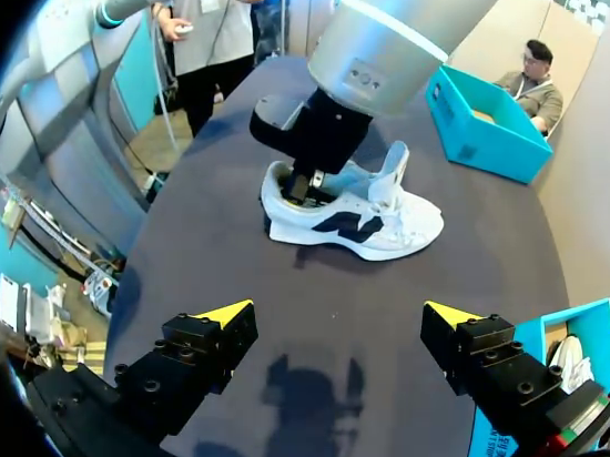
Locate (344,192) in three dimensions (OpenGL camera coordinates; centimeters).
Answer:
(5.2, 4.8, -30.3)

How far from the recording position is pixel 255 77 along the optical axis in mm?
711

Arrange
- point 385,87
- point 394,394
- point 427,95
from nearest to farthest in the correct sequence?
point 385,87 → point 394,394 → point 427,95

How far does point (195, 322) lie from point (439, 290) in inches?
14.09

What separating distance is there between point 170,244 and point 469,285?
0.536 meters

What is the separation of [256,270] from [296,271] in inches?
2.46

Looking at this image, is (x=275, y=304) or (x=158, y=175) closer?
(x=275, y=304)

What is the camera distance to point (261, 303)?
32.8 cm

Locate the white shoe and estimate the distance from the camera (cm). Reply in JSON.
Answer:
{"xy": [352, 215], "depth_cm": 30.7}

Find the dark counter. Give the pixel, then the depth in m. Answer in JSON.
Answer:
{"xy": [335, 415], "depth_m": 0.241}

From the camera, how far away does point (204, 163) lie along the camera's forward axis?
1.568 ft

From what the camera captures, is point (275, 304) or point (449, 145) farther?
point (449, 145)

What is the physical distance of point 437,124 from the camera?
53.6 centimetres

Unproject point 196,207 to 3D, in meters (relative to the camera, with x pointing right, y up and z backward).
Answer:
(-0.211, 0.037, -0.417)

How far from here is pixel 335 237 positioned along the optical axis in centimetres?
34.7

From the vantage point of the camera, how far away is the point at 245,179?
1.473ft

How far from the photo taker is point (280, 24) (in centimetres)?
155.7

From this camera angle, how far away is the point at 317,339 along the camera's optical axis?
0.981 ft

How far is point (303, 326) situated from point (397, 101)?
0.967 ft
